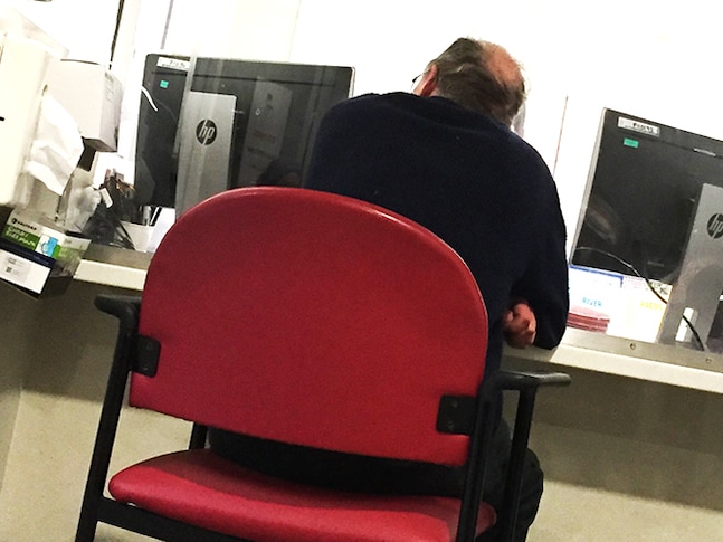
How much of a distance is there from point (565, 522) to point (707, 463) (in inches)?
14.1

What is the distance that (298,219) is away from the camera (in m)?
0.95

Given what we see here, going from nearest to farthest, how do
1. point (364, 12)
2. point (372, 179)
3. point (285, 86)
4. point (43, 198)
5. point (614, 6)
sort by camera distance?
point (372, 179), point (43, 198), point (285, 86), point (364, 12), point (614, 6)

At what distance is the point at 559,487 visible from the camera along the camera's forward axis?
1.87 meters

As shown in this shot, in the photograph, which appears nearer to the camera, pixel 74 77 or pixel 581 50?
pixel 74 77

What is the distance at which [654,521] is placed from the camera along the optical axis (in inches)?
73.9

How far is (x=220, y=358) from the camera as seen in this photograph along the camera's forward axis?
3.24 ft

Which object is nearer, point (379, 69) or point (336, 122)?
point (336, 122)

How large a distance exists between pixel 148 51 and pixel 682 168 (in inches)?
54.6

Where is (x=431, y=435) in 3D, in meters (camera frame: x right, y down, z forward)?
(0.08, 0.19, 0.96)

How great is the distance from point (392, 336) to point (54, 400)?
48.9 inches

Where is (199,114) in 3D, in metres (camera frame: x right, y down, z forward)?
(-0.40, -0.38, 2.02)

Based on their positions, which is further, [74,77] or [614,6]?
[614,6]

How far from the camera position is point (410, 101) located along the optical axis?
50.5 inches

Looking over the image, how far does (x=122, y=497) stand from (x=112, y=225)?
0.98 m

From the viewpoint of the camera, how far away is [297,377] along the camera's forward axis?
3.14 feet

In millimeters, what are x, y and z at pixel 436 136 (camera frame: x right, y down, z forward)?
(112, -200, 1222)

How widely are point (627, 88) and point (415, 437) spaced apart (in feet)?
9.65

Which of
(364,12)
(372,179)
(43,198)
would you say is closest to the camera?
(372,179)

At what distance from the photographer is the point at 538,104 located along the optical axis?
3146 mm

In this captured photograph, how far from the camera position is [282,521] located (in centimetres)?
95

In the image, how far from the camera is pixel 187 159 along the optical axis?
2013 millimetres

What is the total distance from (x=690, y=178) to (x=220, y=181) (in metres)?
1.12
